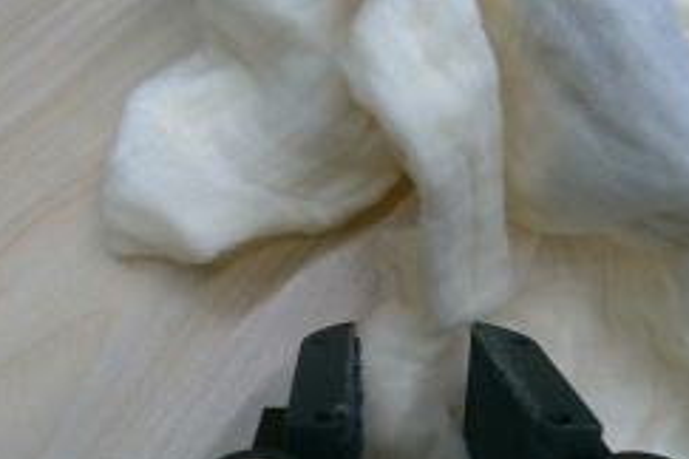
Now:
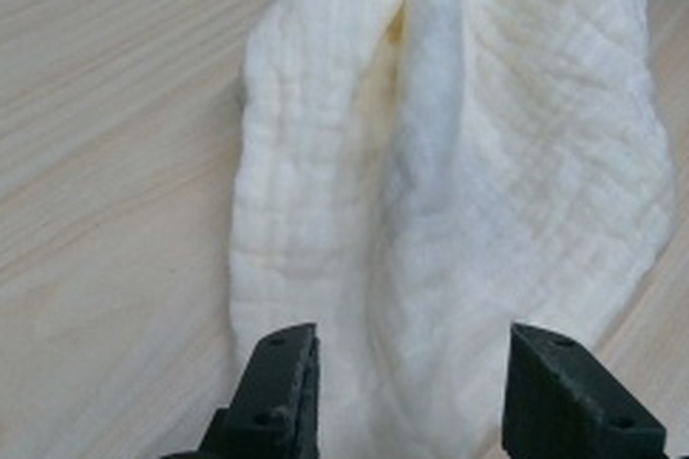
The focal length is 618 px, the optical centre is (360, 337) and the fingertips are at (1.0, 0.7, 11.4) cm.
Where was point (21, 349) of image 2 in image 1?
out of view
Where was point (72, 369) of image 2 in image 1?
[25, 402]
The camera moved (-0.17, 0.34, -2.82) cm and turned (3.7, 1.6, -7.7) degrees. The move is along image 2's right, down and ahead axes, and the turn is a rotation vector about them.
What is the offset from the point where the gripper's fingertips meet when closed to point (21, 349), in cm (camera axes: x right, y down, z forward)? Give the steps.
Same point in image 1: out of view, so can't triangulate
Estimated depth ≈ 14.3 cm
Right of the camera = (x - centre x) × depth / focal length = (21 - 360) × 14.3 / 618 = -7.8 cm
Down from the camera = (y - centre y) × depth / focal length = (349 - 337) × 14.3 / 618 = 0.3 cm
Offset = (right, down, depth) - fingertips = (-7.8, 0.3, 14.3) - (1.0, 0.7, 11.4) = (-8.8, -0.4, 2.9) cm
Between the fingers? no
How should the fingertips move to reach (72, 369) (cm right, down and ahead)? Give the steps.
Same point in image 1: (25, 402)
Lens distortion: small
With the camera's turn undone = (25, 402) rotated by (-3.7, -1.6, 7.7) degrees = (-9, 396)
Disparity in x = -9 - 72 = -81 px
Pixels from centre = -9 - 360 = -369 px
Depth = (focal length × move right - pixels from centre × move ahead) / disparity = (618 × (-0.17) - (-369) × (-2.82)) / (-81) = (-105.06 - 1040.58) / (-81) = -1145.64 / (-81) = 14.1 cm
Right of the camera = (x - centre x) × depth / focal length = (72 - 360) × 14.1 / 618 = -6.6 cm
Down from the camera = (y - centre y) × depth / focal length = (369 - 337) × 14.1 / 618 = 0.7 cm
Offset = (right, down, depth) - fingertips = (-6.6, 0.7, 14.1) - (1.0, 0.7, 11.4) = (-7.6, 0.0, 2.7) cm
Between the fingers? no
